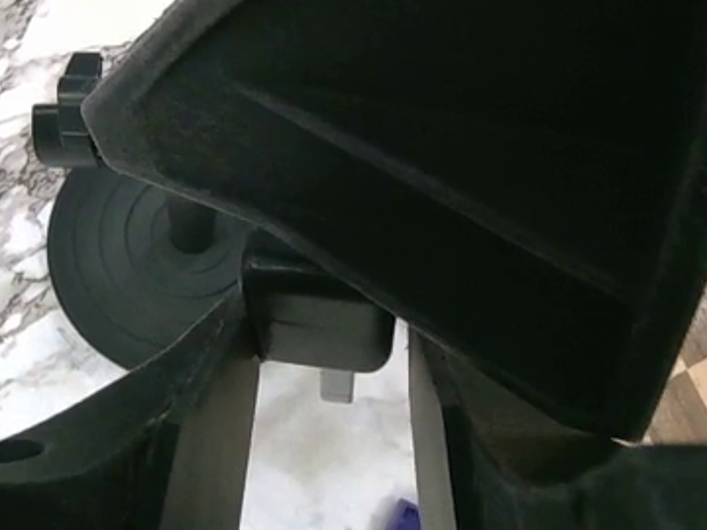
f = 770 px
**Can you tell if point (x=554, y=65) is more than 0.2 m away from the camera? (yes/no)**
No.

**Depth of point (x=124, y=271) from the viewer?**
Around 0.301 m.

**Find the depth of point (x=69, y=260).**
Around 0.301 m.

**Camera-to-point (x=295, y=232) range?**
Around 0.096 m.

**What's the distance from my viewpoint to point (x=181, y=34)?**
Around 0.080 m.

